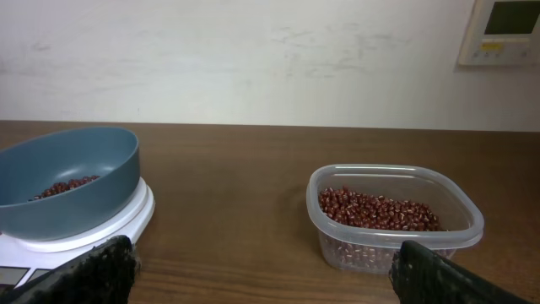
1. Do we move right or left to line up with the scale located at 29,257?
left
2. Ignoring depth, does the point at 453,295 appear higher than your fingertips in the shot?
no
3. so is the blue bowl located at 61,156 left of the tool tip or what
yes
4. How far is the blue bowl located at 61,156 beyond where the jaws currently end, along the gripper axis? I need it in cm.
25.5 cm
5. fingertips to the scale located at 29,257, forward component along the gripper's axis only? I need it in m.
0.137 m
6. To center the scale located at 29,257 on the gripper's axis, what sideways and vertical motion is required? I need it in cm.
24.8 cm left, 14.5 cm down
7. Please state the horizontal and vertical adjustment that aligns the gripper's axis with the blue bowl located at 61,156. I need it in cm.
27.9 cm left, 8.6 cm down
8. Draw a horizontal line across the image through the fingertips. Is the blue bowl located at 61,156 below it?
no
